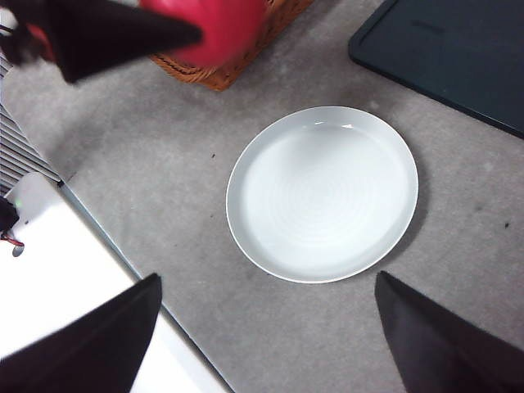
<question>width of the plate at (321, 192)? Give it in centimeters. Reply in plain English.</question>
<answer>To fit around the plate at (321, 192), the fingers should spread 18 centimeters.</answer>
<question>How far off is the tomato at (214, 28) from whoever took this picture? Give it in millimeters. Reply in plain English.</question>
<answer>The distance between the lens and the tomato at (214, 28) is 231 millimeters.</answer>
